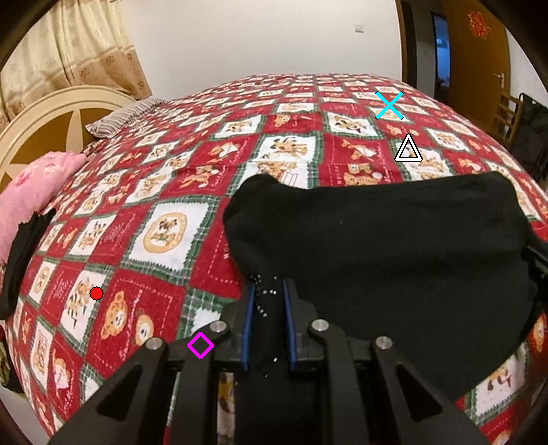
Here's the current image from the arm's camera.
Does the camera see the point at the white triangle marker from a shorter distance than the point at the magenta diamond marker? no
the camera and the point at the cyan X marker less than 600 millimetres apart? yes
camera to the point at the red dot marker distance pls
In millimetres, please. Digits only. 151
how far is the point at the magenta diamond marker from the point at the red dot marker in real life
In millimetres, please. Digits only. 173
